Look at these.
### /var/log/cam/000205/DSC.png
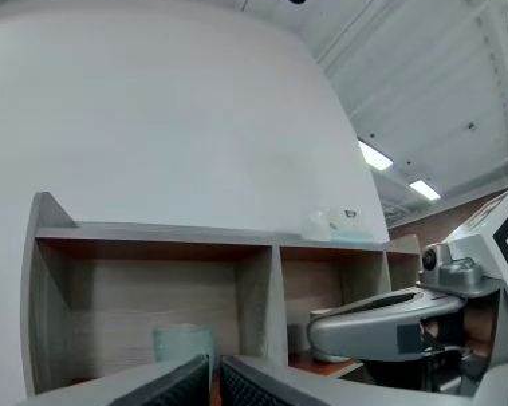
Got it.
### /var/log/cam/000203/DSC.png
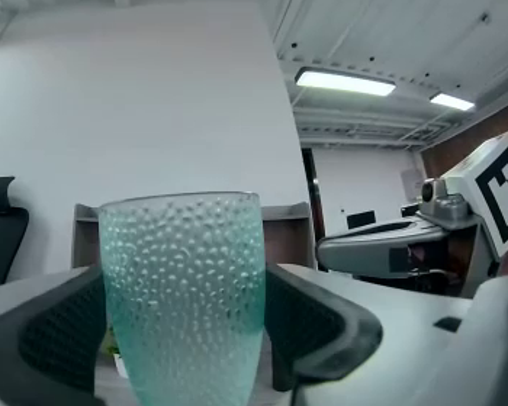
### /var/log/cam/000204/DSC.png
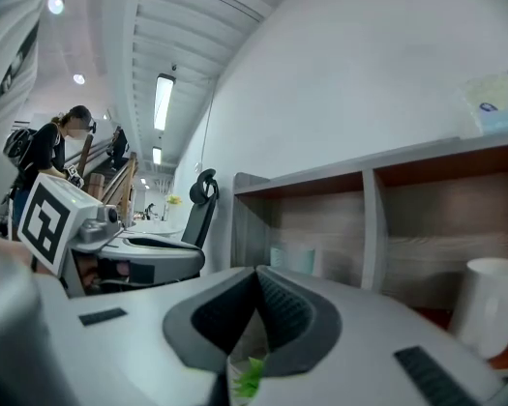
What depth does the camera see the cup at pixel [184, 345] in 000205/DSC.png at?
164 millimetres
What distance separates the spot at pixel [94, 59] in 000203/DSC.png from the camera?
807 millimetres
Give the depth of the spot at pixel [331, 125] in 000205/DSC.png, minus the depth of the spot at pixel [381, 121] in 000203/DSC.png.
-2583 millimetres
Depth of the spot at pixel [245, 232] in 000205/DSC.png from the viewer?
414 millimetres
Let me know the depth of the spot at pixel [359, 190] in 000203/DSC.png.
4292 millimetres
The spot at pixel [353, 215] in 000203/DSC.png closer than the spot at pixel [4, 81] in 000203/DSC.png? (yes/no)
no
